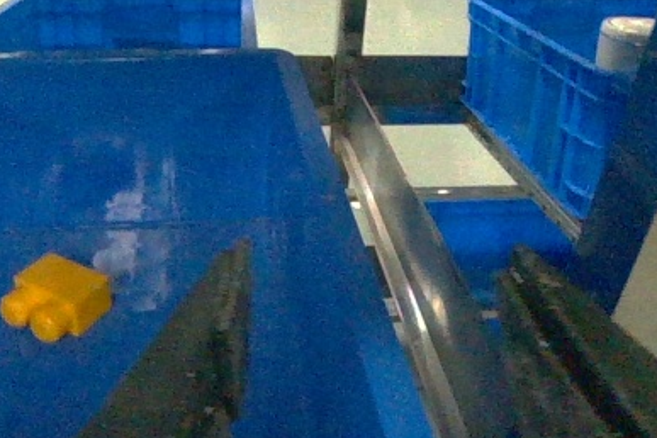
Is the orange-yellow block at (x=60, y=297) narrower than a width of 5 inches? Yes
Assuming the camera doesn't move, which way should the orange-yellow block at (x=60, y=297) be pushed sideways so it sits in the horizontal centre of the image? Right
